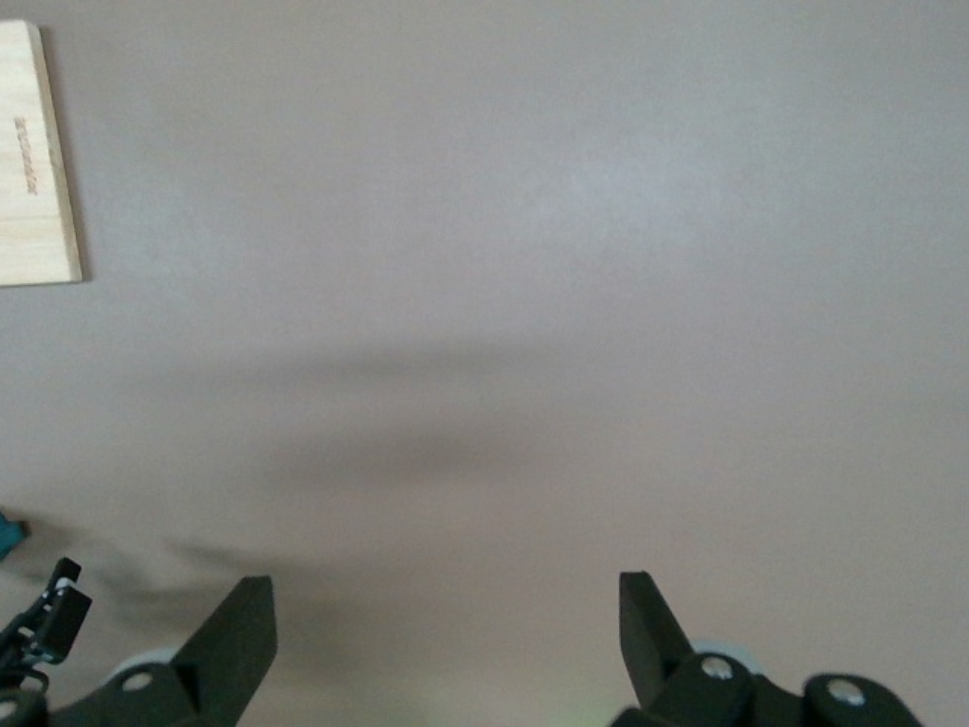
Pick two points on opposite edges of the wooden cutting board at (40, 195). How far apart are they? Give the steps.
Physical size ≈ 22.2 cm
Edge pixels: (40, 46), (40, 282)
Size in the image = 282 - 46 = 236 px
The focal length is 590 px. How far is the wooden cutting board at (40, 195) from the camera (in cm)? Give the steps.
Depth = focal length × physical size / size in the image = 590 × 22.2 / 236 = 55.5 cm
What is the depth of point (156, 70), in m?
0.549
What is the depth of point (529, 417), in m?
0.581
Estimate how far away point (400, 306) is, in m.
0.571
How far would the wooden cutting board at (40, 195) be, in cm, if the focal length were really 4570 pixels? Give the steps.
Depth = focal length × physical size / size in the image = 4570 × 22.2 / 236 = 429.9 cm
